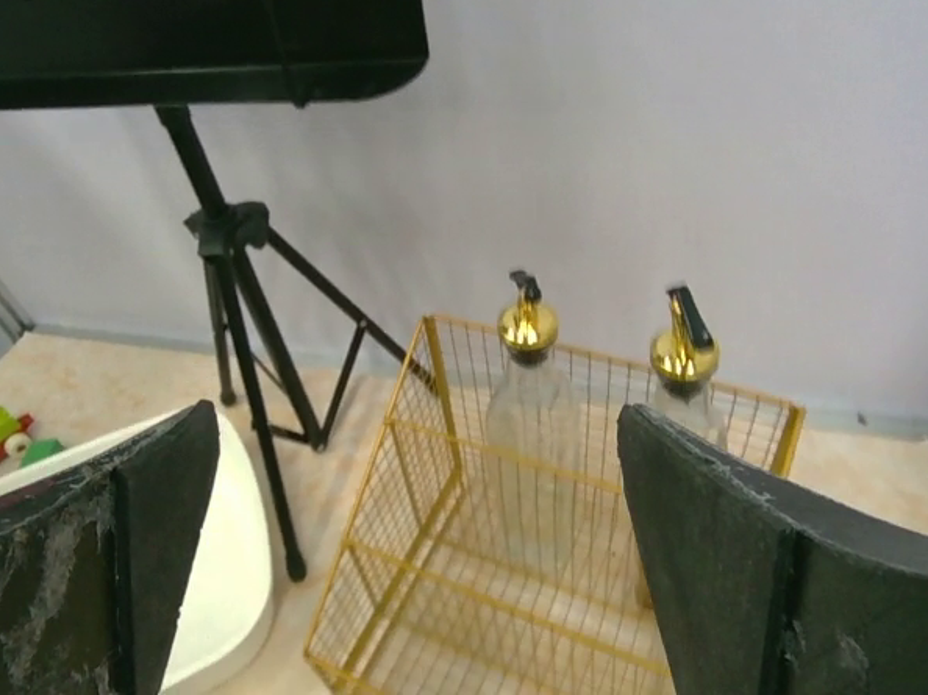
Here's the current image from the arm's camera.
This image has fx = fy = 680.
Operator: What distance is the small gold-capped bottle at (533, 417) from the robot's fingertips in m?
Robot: 0.285
